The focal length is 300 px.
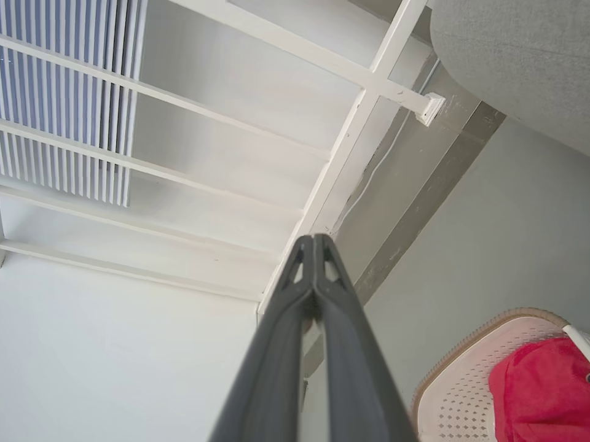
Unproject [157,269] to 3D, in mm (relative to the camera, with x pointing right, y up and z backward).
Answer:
(-461, -164, -1017)

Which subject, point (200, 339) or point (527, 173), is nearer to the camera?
point (527, 173)

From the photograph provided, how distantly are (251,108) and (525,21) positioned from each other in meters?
0.814

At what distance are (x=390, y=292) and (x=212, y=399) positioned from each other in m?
0.718

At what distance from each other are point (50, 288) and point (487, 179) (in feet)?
4.029

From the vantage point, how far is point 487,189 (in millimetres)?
590

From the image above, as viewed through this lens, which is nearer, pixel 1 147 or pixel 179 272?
pixel 1 147

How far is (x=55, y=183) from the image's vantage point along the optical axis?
844mm

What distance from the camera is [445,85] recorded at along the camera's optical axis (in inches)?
27.45

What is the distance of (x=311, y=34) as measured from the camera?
0.832 metres

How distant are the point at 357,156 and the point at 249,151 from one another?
36.6 centimetres

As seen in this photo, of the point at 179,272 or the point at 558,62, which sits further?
the point at 179,272

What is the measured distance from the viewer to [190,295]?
1044 mm

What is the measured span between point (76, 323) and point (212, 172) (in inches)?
25.08

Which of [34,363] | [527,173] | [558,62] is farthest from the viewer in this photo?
[34,363]

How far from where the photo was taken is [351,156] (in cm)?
100.4

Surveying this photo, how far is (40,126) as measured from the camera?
0.753 meters

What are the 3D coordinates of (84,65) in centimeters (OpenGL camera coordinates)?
(-46.5, 34.4, -65.8)

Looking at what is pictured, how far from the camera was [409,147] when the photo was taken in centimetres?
77.8

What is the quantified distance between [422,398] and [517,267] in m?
0.267

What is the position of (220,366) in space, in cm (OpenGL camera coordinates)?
(-25.8, -50.6, -104.9)

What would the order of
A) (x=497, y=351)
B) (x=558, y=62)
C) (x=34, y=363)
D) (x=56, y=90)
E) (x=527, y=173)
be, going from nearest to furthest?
(x=558, y=62) < (x=497, y=351) < (x=527, y=173) < (x=56, y=90) < (x=34, y=363)

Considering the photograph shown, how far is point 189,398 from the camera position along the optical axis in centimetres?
100.6
